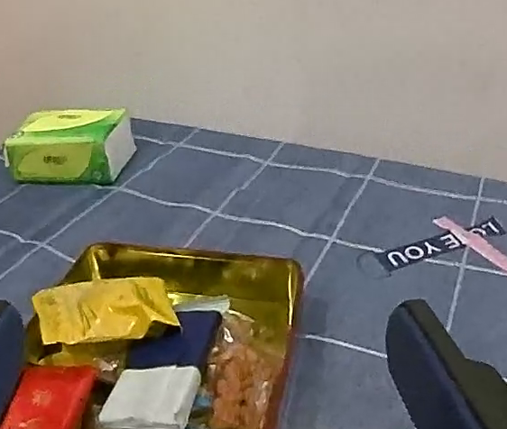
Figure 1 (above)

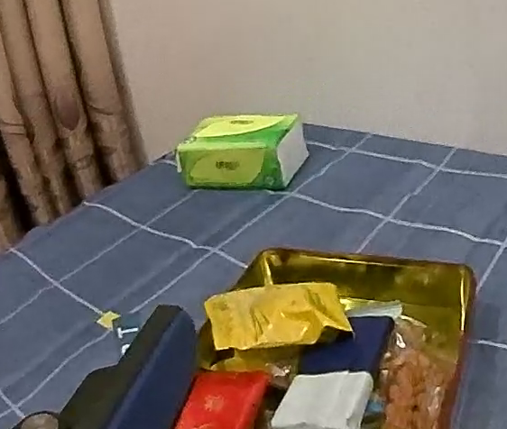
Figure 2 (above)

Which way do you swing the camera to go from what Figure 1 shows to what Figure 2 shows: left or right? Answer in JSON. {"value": "left"}
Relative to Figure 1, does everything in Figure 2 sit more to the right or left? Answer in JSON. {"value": "right"}
